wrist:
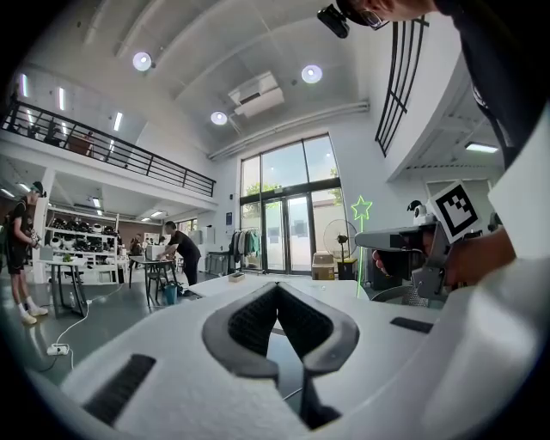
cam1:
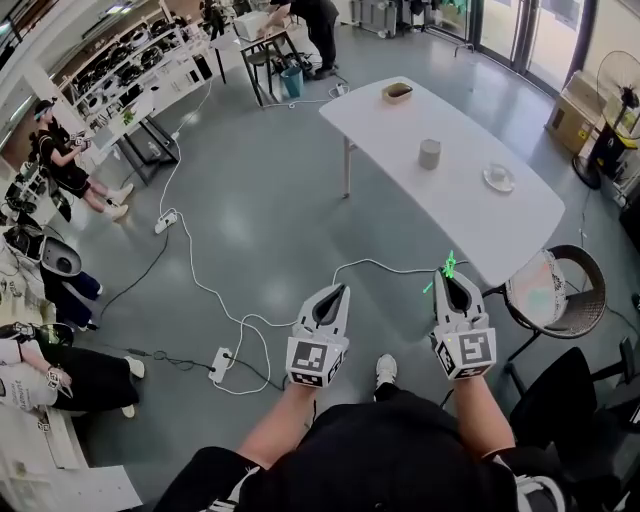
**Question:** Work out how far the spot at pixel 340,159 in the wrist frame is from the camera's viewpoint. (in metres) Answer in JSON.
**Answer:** {"answer_m": 3.5}

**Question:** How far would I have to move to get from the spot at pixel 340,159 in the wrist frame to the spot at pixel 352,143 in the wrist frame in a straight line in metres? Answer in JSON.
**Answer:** {"answer_m": 0.7}

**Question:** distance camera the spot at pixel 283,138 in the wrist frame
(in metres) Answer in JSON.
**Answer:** {"answer_m": 4.3}

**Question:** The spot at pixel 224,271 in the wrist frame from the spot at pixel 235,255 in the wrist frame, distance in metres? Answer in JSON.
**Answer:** {"answer_m": 0.7}

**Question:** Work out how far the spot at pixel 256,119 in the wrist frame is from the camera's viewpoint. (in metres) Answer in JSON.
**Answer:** {"answer_m": 4.5}

